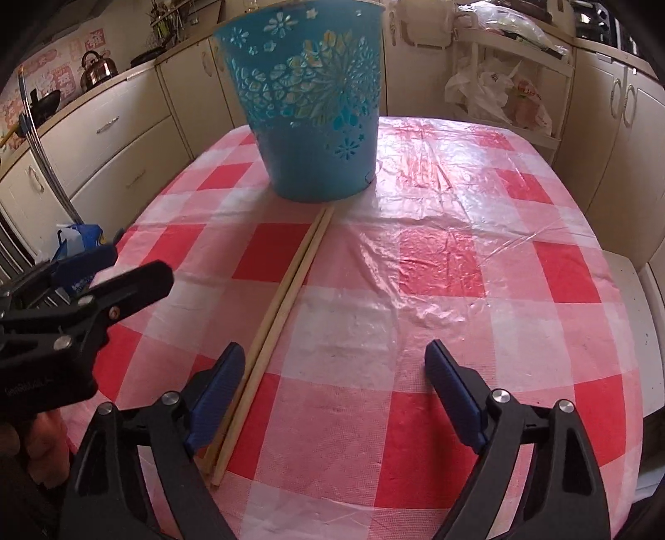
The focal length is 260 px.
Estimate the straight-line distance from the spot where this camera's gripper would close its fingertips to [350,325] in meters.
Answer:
0.015

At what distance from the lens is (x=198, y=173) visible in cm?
28.2

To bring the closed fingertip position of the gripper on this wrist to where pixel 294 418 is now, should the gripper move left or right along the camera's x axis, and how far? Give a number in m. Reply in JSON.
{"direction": "left", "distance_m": 0.020}

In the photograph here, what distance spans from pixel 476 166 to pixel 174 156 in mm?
1481

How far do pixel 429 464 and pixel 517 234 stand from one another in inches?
6.77

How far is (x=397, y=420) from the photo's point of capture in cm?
10.2

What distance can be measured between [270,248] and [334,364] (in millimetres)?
98

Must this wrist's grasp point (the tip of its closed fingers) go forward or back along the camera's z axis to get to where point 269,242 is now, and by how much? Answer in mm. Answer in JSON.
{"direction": "forward", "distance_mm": 55}

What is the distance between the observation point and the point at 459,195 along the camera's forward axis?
0.642 feet

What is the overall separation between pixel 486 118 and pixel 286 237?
28.94 inches

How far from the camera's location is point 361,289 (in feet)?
0.492

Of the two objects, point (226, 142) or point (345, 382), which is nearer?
point (345, 382)

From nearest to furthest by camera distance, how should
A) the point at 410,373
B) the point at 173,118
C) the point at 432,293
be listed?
the point at 410,373 < the point at 432,293 < the point at 173,118

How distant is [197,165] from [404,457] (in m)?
0.391

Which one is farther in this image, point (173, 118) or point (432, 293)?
point (173, 118)

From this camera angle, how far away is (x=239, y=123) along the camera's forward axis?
102.7cm

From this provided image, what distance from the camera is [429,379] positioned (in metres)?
0.107

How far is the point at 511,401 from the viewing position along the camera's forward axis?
6.3 cm

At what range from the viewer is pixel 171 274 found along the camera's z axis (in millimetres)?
106

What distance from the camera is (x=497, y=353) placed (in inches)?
4.39

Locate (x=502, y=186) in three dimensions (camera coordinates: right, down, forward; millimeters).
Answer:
(164, -90, 199)

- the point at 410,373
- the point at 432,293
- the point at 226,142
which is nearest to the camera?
the point at 410,373

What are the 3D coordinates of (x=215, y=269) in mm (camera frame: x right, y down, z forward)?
(-87, -7, 174)

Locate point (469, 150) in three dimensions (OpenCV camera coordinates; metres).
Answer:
(0.162, -0.154, 0.247)

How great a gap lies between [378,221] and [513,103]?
2.910 ft

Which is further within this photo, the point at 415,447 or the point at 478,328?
the point at 478,328

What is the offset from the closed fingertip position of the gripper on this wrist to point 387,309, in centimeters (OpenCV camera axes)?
(2.8, -1.9, 0.9)
